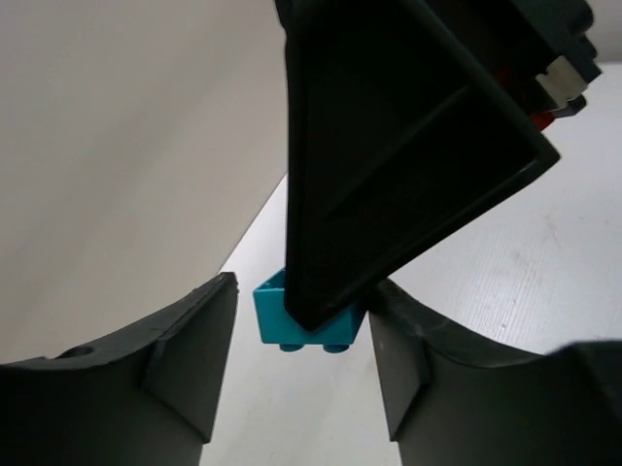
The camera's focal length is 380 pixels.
Operator: Which one is closer up, the spot at pixel x=193, y=125 or the spot at pixel x=51, y=234?
Robot: spot at pixel x=51, y=234
Operator: Which one is closer up, the spot at pixel x=189, y=23 or the spot at pixel x=197, y=223?
Robot: spot at pixel x=189, y=23
Operator: Which one is closer up, the spot at pixel x=429, y=261 or the spot at pixel x=374, y=290?
Robot: spot at pixel x=374, y=290
Operator: From where this photo was taken, how far away is the spot at pixel x=564, y=334, in cm? Just the number.
Robot: 39.6
Operator: I need the actual distance from the spot at pixel x=564, y=334 to the spot at pixel x=193, y=125, not the on-screen one. (in cm) Just the number.
Robot: 55.9
Operator: How far does the spot at pixel x=51, y=234 sit from the spot at pixel x=189, y=23, in cm? Just the number.
Robot: 34.6
